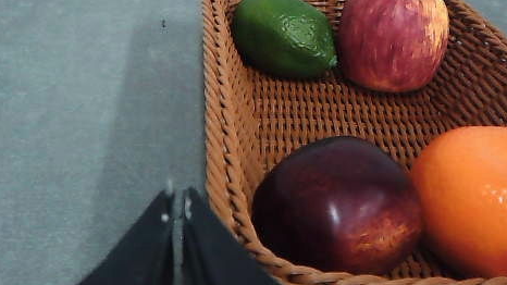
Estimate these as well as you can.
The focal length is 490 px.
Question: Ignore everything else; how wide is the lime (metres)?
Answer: About 0.058 m.

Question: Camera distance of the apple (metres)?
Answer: Estimated at 0.321 m.

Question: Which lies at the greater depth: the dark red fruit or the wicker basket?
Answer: I'd go with the wicker basket.

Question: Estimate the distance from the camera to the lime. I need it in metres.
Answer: 0.344 m or so.

